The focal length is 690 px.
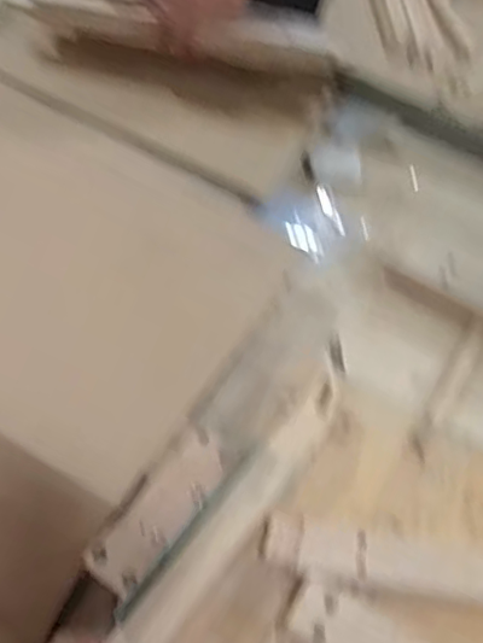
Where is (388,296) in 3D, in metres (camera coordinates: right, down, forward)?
(0.173, -0.026, 0.845)

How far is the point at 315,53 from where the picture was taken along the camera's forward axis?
0.928m

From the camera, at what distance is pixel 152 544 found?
1.886 ft

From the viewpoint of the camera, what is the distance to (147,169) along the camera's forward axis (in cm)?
89.1

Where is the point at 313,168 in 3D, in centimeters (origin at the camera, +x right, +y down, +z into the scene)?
(9.0, -19.1, 93.1)

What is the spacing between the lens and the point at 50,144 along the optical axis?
2.869ft

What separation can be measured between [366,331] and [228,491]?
11.50 inches

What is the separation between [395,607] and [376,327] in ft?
1.076

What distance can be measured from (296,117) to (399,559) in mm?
587

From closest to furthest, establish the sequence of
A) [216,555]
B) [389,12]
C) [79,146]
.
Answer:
1. [216,555]
2. [79,146]
3. [389,12]

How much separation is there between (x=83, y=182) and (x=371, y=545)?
543 millimetres

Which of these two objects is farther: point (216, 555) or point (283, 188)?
point (283, 188)

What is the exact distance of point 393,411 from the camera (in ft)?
2.431

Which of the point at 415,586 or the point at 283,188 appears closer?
the point at 415,586

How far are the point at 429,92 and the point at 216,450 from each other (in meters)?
1.677

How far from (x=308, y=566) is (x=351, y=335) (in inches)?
11.96

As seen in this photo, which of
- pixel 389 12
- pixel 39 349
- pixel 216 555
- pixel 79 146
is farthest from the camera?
pixel 389 12

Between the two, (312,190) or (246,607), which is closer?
(246,607)

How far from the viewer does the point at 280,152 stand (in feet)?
3.046

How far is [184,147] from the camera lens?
0.916 meters

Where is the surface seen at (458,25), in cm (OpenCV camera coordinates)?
(60.0, -81.2, 212.6)

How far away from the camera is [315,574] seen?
1.966 ft

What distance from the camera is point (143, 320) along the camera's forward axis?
0.817 metres
